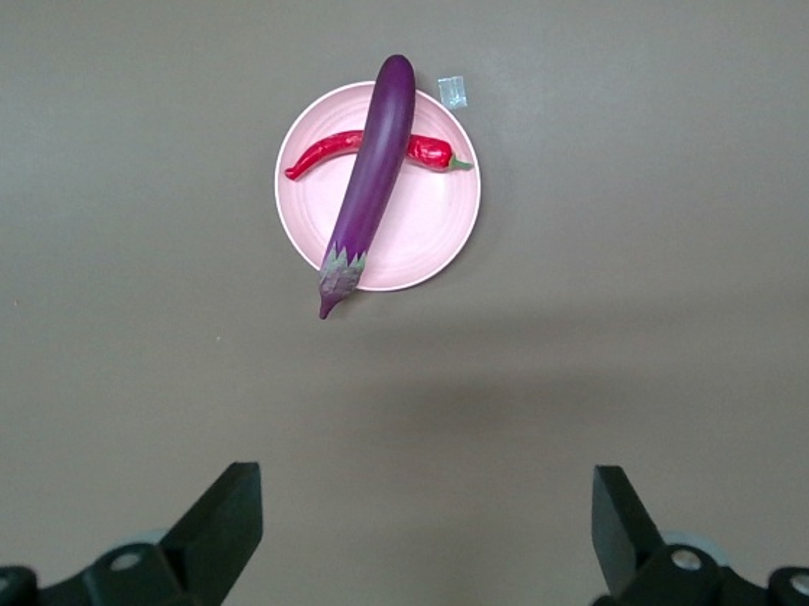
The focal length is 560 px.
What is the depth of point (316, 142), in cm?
54.8
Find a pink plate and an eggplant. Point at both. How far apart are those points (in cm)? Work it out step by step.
Pink plate: pixel (433, 208), depth ≈ 55.0 cm
Eggplant: pixel (391, 113), depth ≈ 49.1 cm
Difference across the image ≈ 8.5 cm
Depth difference = 55.0 - 49.1 = 5.9 cm
Straight-line distance = sqrt(difference across the image^2 + depth difference^2) = sqrt(8.5^2 + 5.9^2) = 10.3 cm
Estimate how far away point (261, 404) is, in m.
0.592
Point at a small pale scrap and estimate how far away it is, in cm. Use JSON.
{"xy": [452, 88], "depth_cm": 54.3}
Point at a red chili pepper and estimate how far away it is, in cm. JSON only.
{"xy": [433, 154], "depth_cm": 52.7}
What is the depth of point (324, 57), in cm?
54.7
